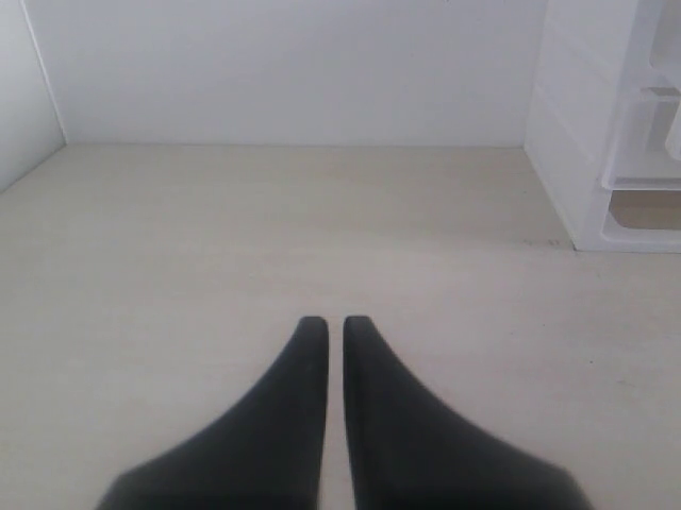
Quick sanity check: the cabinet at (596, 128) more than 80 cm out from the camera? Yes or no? no
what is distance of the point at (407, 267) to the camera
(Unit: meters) The camera is 0.418 m from the point at (407, 267).
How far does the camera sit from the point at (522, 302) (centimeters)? 37.7 cm, roughly.
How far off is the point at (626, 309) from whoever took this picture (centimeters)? Depth: 36.8 cm.
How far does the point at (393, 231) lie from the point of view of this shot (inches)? 18.3 in from the camera.
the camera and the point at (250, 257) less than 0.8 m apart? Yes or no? yes
